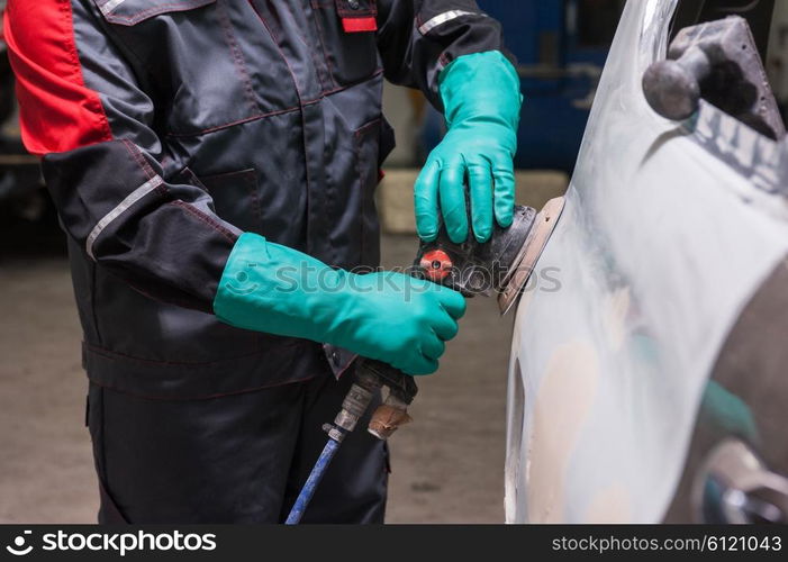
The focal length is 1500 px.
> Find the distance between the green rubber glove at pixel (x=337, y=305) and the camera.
Roughly 155 centimetres.
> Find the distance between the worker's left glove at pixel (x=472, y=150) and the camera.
Roughly 164 centimetres.
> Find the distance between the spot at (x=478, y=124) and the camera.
Roughly 171 centimetres.
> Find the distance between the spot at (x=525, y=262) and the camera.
Roughly 145 centimetres.
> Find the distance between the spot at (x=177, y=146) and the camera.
Roughly 162 centimetres.
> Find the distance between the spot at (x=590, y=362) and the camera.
Roughly 122 centimetres.
